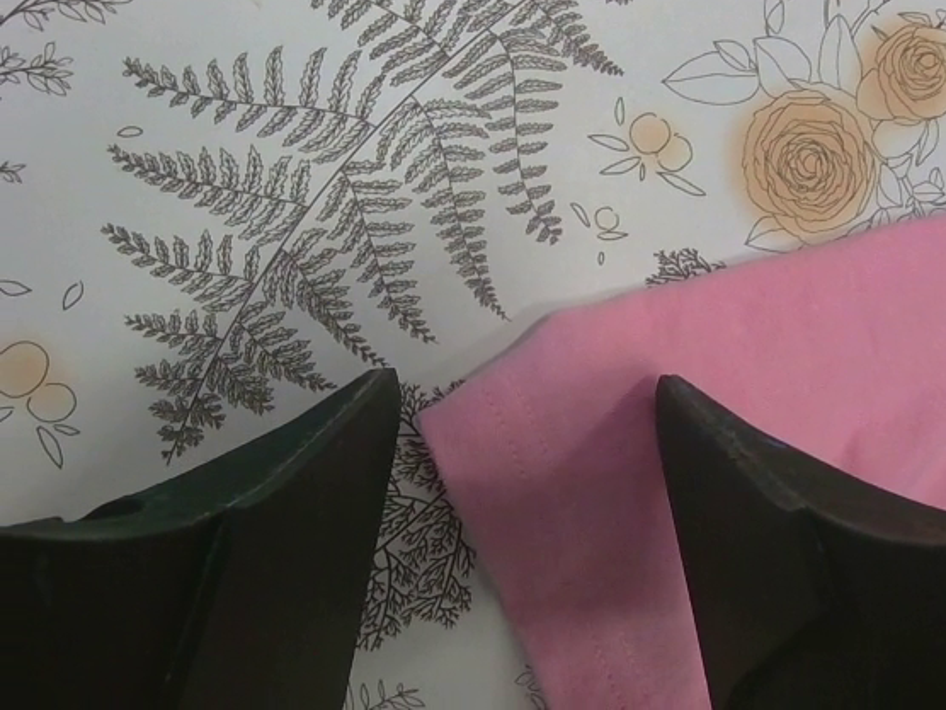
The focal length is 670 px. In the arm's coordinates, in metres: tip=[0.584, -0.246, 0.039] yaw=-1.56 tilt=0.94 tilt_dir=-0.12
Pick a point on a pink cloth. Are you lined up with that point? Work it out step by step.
Pink cloth: pixel (916, 353)
Spot straight below the gripper: (520, 385)
Gap right in the picture: about 0.103 m
Gap up in the picture: about 0.008 m
Picture right, in the arm's axes = (cos(yaw), sin(yaw)) = (cos(-1.56), sin(-1.56)) = (0.011, -1.000)
Picture up, in the arm's axes = (-sin(yaw), cos(yaw)) = (1.000, 0.011)
Move = gap right * picture right + gap up * picture up = 0.103 * (0.011, -1.000) + 0.008 * (1.000, 0.011) = (0.009, -0.103) m
Target = tip + move = (0.584, -0.246) + (0.009, -0.103) = (0.593, -0.349) m
Distance to move = sqrt(0.009^2 + (-0.103)^2) = 0.103 m
Lined up (within 0.02 m)? 0.103 >= 0.02, so no
